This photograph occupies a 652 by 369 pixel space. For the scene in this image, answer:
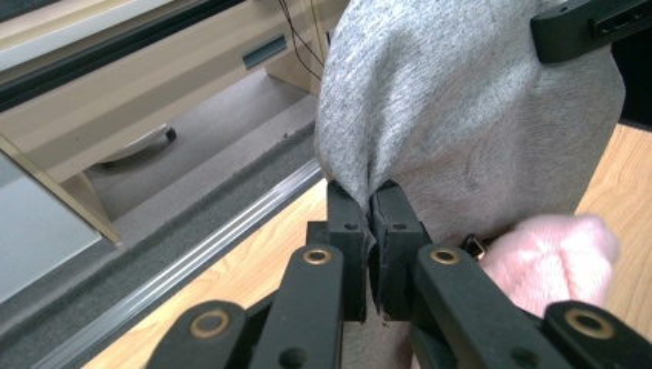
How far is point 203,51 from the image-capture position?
47.49 inches

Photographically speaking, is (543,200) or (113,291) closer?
(543,200)

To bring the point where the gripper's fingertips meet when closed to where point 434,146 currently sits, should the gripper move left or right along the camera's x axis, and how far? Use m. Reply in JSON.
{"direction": "right", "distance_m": 0.031}

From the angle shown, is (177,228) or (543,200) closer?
(543,200)

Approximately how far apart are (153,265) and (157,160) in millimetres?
622

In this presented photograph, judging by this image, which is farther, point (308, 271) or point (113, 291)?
point (113, 291)

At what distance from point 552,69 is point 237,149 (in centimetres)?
149.5

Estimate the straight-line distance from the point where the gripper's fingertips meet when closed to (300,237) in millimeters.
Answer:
305

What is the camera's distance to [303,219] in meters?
0.43

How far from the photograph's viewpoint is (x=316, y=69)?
1627 mm

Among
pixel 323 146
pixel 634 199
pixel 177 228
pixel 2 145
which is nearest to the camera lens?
pixel 323 146

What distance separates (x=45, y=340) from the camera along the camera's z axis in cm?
106.0

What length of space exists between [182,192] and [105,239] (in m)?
0.33

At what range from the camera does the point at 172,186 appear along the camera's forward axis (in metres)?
1.46

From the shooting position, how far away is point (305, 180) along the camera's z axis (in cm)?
134.0

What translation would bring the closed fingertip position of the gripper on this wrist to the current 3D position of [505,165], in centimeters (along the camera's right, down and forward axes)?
(8.2, -1.7, 5.7)

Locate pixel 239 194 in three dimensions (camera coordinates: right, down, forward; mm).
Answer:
(-354, 40, 1350)

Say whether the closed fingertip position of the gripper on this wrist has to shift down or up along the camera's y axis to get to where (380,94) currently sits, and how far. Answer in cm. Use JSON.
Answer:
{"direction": "up", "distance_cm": 3.4}

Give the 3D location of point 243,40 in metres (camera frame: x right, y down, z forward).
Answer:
(-0.322, -0.558, 1.288)

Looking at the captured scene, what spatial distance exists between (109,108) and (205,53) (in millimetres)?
374

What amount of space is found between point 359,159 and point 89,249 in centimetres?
145.6

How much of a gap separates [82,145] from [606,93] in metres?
1.32

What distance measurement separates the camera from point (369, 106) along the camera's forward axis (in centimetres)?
9.7

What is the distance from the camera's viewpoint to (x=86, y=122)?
1063 millimetres

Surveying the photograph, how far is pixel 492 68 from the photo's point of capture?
0.14 metres

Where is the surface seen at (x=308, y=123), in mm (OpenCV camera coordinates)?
(-88, -290, 1591)

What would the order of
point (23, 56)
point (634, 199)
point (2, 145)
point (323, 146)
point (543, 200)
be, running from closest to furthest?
1. point (323, 146)
2. point (543, 200)
3. point (634, 199)
4. point (23, 56)
5. point (2, 145)
